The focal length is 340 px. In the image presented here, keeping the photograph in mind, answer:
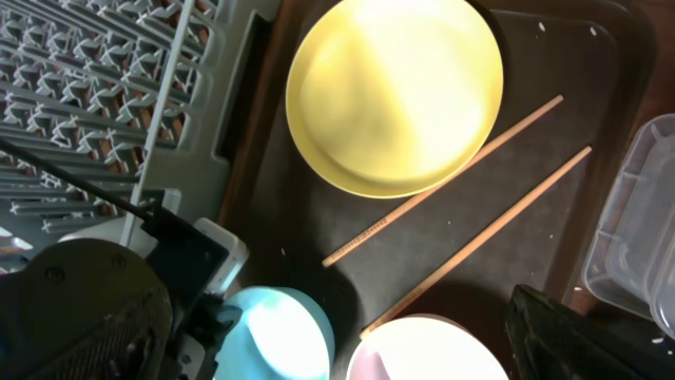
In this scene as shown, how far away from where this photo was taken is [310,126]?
1.076ft

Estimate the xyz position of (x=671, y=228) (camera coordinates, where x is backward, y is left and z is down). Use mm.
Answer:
(-171, -170, 20)

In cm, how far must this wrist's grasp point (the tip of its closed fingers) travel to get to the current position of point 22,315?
10.8

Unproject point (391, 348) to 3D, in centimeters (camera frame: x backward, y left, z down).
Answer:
(-28.9, -4.9, 13.6)

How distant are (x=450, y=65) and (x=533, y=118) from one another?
0.078 metres

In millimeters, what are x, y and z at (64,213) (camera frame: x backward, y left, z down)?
(-386, 307, 29)

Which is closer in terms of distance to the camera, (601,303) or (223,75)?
(601,303)

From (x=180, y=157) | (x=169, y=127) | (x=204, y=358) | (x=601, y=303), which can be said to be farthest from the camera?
(x=169, y=127)

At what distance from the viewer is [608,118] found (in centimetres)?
25.2

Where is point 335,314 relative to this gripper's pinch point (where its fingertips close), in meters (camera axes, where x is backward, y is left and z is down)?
(-0.222, -0.002, 0.082)

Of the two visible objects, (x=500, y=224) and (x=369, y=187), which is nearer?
(x=500, y=224)

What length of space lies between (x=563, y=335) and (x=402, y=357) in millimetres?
246

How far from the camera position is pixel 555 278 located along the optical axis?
0.850ft

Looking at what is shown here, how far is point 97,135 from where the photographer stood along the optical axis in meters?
0.405

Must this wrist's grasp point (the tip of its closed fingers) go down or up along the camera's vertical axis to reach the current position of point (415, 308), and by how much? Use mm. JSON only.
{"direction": "down", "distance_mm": 68}

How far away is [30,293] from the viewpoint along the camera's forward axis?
12.1 centimetres

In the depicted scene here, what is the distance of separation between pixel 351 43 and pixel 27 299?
0.291m

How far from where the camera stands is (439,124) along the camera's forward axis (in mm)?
290

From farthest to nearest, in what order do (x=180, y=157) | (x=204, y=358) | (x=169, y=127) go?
(x=169, y=127), (x=180, y=157), (x=204, y=358)

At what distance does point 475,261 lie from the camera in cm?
27.9

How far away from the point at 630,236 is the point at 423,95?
0.183 meters

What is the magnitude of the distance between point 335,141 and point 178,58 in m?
0.149

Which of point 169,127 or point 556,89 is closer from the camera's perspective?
point 556,89

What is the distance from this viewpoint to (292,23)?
1.129 ft

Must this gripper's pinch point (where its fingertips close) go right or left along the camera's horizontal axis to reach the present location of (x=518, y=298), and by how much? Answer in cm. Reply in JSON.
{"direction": "right", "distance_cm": 4.9}

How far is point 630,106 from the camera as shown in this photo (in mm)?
248

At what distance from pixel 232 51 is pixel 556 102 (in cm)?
28.1
